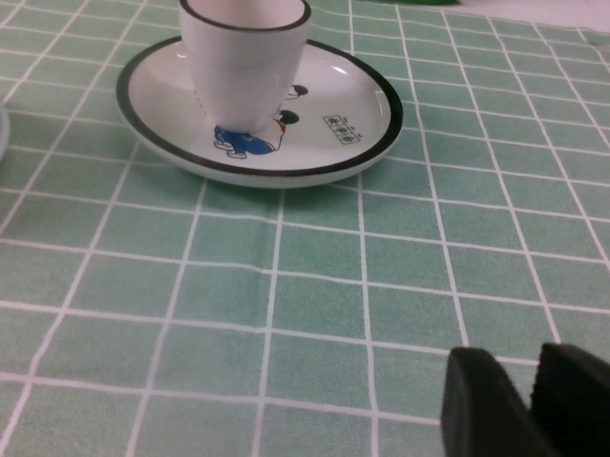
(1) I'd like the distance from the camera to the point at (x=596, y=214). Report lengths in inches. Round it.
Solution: 15 inches
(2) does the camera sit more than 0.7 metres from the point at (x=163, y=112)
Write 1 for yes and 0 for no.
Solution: 0
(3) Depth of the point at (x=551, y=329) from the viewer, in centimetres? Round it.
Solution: 30 centimetres
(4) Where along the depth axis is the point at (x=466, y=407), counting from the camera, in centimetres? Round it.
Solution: 9 centimetres
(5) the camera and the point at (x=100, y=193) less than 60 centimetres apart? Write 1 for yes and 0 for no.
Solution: 1
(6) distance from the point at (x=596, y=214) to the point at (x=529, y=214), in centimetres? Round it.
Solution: 5 centimetres
